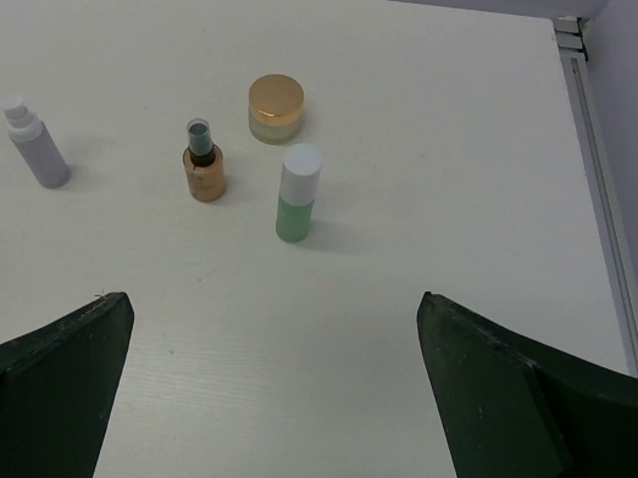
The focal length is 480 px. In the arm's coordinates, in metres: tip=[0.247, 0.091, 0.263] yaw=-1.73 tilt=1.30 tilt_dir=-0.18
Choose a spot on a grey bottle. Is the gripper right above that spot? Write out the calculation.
Grey bottle: pixel (38, 148)
Where the gripper would land: (259, 403)
Offset right in the image ≈ -0.196 m
Offset up in the image ≈ 0.203 m
Image right, in the arm's axes = (cos(yaw), sin(yaw)) = (cos(-1.73), sin(-1.73)) = (-0.159, -0.987)
Image up, in the arm's axes = (-sin(yaw), cos(yaw)) = (0.987, -0.159)
Move = offset right × image right + offset up × image up = -0.196 × (-0.159, -0.987) + 0.203 × (0.987, -0.159) = (0.232, 0.161) m
Target = tip + move = (0.247, 0.091) + (0.232, 0.161) = (0.479, 0.252) m
Length of the move = √(0.232² + 0.161²) = 0.282 m
Lined up (within 0.02 m)? 0.282 ≥ 0.02, so no
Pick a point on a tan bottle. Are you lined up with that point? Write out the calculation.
Tan bottle: pixel (204, 172)
Where the gripper would land: (259, 403)
Offset right in the image ≈ -0.052 m
Offset up in the image ≈ 0.189 m
Image right, in the arm's axes = (cos(yaw), sin(yaw)) = (cos(-1.73), sin(-1.73)) = (-0.159, -0.987)
Image up, in the arm's axes = (-sin(yaw), cos(yaw)) = (0.987, -0.159)
Move = offset right × image right + offset up × image up = -0.052 × (-0.159, -0.987) + 0.189 × (0.987, -0.159) = (0.195, 0.021) m
Target = tip + move = (0.247, 0.091) + (0.195, 0.021) = (0.442, 0.112) m
Length of the move = √(0.195² + 0.021²) = 0.196 m
Lined up (within 0.02 m)? 0.196 ≥ 0.02, so no
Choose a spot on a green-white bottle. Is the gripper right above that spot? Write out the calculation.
Green-white bottle: pixel (299, 195)
Where the gripper would land: (259, 403)
Offset right in the image ≈ 0.028 m
Offset up in the image ≈ 0.146 m
Image right, in the arm's axes = (cos(yaw), sin(yaw)) = (cos(-1.73), sin(-1.73)) = (-0.159, -0.987)
Image up, in the arm's axes = (-sin(yaw), cos(yaw)) = (0.987, -0.159)
Move = offset right × image right + offset up × image up = 0.028 × (-0.159, -0.987) + 0.146 × (0.987, -0.159) = (0.140, -0.051) m
Target = tip + move = (0.247, 0.091) + (0.140, -0.051) = (0.387, 0.040) m
Length of the move = √(0.140² + (-0.051)²) = 0.149 m
Lined up (within 0.02 m)? 0.149 ≥ 0.02, so no
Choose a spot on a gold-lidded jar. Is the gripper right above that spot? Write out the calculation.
Gold-lidded jar: pixel (276, 107)
Where the gripper would land: (259, 403)
Offset right in the image ≈ 0.012 m
Offset up in the image ≈ 0.269 m
Image right, in the arm's axes = (cos(yaw), sin(yaw)) = (cos(-1.73), sin(-1.73)) = (-0.159, -0.987)
Image up, in the arm's axes = (-sin(yaw), cos(yaw)) = (0.987, -0.159)
Move = offset right × image right + offset up × image up = 0.012 × (-0.159, -0.987) + 0.269 × (0.987, -0.159) = (0.264, -0.055) m
Target = tip + move = (0.247, 0.091) + (0.264, -0.055) = (0.511, 0.036) m
Length of the move = √(0.264² + (-0.055)²) = 0.270 m
Lined up (within 0.02 m)? 0.270 ≥ 0.02, so no
